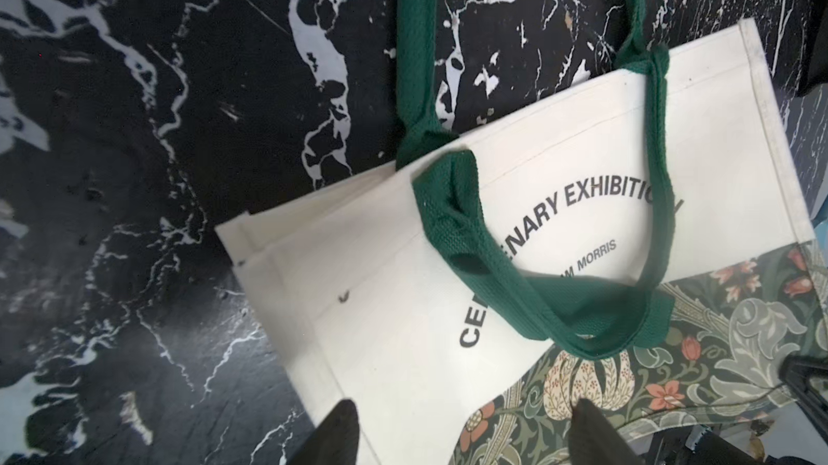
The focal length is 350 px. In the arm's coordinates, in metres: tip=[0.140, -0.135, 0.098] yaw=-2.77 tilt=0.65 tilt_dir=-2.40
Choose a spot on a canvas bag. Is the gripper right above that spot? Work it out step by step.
Canvas bag: at (572, 171)
Going straight down, the gripper lands at: (368, 305)
Error right in the picture ≈ 0.135 m
Error up in the picture ≈ 0.046 m
Picture right, in the arm's axes = (cos(yaw), sin(yaw)) = (cos(-2.77), sin(-2.77)) = (-0.932, -0.363)
Picture up, in the arm's axes = (-sin(yaw), cos(yaw)) = (0.363, -0.932)
Move = error right · picture right + error up · picture up = 0.135 · (-0.932, -0.363) + 0.046 · (0.363, -0.932) = (-0.109, -0.092) m
New position = tip + move = (0.140, -0.135) + (-0.109, -0.092) = (0.031, -0.227) m
Length of the move = √((-0.109)² + (-0.092)²) = 0.143 m
Lined up (within 0.02 m)? 0.143 ≥ 0.02, so no
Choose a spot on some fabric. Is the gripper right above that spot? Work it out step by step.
Fabric: at (756, 311)
Going straight down, the gripper lands at: (368, 305)
Error right in the picture ≈ 0.284 m
Error up in the picture ≈ -0.062 m
Picture right, in the arm's axes = (cos(yaw), sin(yaw)) = (cos(-2.77), sin(-2.77)) = (-0.932, -0.363)
Picture up, in the arm's axes = (-sin(yaw), cos(yaw)) = (0.363, -0.932)
Move = error right · picture right + error up · picture up = 0.284 · (-0.932, -0.363) + (-0.062) · (0.363, -0.932) = (-0.287, -0.045) m
New position = tip + move = (0.140, -0.135) + (-0.287, -0.045) = (-0.147, -0.180) m
Length of the move = √((-0.287)² + (-0.045)²) = 0.291 m
Lined up (within 0.02 m)? 0.291 ≥ 0.02, so no
